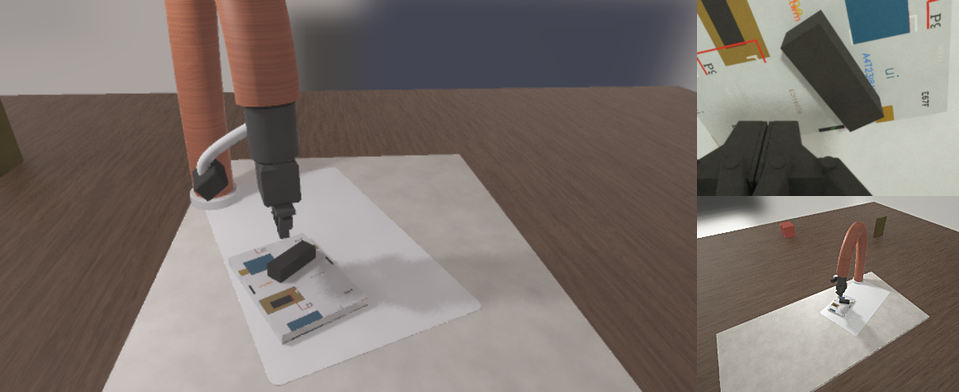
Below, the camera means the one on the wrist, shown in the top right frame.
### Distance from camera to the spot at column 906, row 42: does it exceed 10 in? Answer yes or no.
No

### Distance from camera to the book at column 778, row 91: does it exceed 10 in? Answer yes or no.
No

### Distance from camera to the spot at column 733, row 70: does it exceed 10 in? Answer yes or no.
No

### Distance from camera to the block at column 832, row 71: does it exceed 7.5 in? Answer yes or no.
No

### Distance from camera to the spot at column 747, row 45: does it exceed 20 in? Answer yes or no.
No

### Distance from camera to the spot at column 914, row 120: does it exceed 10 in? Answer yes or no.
No

